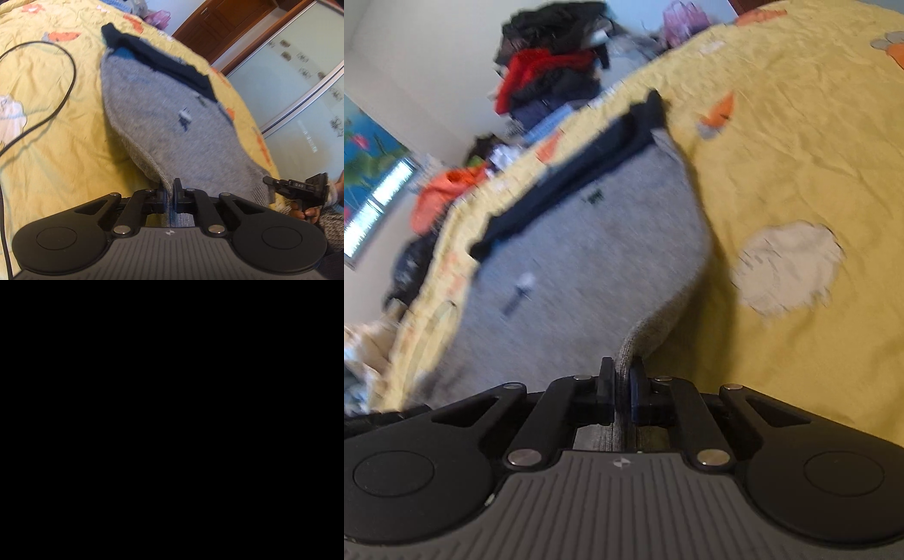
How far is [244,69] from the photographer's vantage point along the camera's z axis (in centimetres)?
137.9

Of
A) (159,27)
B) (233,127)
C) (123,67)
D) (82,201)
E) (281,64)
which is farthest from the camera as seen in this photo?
(159,27)

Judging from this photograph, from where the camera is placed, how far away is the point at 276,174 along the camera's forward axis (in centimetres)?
62.4

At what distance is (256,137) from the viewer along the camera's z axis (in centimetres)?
67.1

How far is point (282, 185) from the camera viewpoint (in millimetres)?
308

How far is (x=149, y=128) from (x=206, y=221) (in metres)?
0.193

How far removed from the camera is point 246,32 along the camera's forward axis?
2.051 m

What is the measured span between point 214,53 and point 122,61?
8.798ft

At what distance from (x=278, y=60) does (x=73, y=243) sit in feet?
5.360

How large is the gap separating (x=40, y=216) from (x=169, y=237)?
122mm

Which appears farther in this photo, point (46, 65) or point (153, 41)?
point (153, 41)

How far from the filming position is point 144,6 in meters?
1.371

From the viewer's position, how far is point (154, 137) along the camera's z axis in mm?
238

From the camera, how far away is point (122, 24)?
42.2cm

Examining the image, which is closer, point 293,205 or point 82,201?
point 82,201

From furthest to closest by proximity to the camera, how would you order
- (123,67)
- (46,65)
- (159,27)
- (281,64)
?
(159,27) > (281,64) > (123,67) > (46,65)

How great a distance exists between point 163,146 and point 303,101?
1197 mm

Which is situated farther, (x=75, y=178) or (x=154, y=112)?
(x=154, y=112)

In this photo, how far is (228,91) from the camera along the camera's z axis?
0.779 m

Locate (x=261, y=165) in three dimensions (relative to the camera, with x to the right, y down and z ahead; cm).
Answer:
(34.2, 7.9, 52.9)

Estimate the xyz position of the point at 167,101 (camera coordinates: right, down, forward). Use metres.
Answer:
(-0.003, -0.086, 0.320)

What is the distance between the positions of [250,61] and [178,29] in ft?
4.412

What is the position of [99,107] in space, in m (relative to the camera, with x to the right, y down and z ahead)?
(-0.096, -0.049, 0.202)
